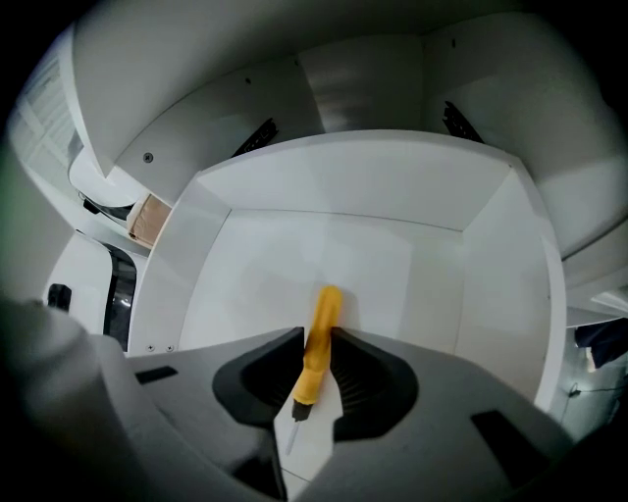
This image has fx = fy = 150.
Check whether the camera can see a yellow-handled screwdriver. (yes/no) yes
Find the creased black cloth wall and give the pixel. not in this picture
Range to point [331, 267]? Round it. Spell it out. five inches
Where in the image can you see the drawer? [265, 255]
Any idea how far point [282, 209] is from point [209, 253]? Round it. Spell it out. six inches
